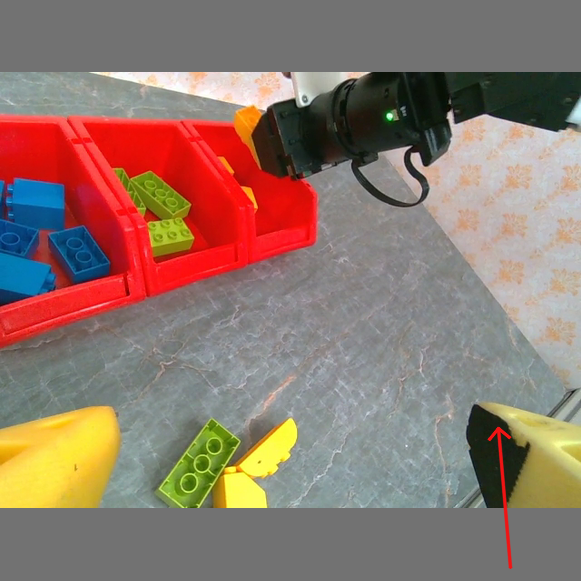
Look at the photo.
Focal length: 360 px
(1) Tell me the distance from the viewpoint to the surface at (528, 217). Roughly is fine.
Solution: Around 27 inches.
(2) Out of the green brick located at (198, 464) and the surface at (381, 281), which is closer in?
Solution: The green brick located at (198, 464).
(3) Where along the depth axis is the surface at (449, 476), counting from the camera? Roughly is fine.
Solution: Around 16 inches.
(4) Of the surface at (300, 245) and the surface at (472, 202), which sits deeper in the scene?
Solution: The surface at (472, 202).
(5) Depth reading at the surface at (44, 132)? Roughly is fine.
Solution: Around 12 inches.
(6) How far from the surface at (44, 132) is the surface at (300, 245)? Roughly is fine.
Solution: Around 11 inches.
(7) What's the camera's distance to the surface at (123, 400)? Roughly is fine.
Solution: Around 11 inches.
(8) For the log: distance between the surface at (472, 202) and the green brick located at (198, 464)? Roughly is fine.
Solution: Around 30 inches.
